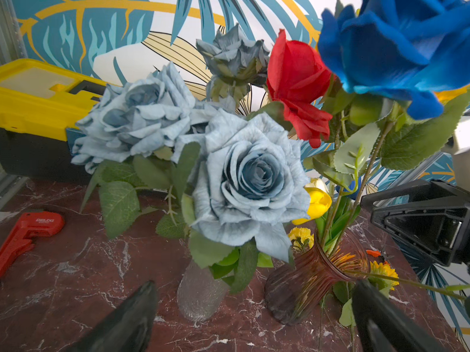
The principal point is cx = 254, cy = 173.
Relative to the point where the closed fingertips meet, find the position of the red rose along the camera axes x right, y up, z forward. Give the answer in centimeters.
Answer: (3.7, 12.8, 6.8)
Please report the offset of the big green leaf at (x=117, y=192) from the fingertips as a signed x, y, z triple in centimeters along the camera axes x right, y up, z forward.
Answer: (-10.7, 3.8, 5.8)
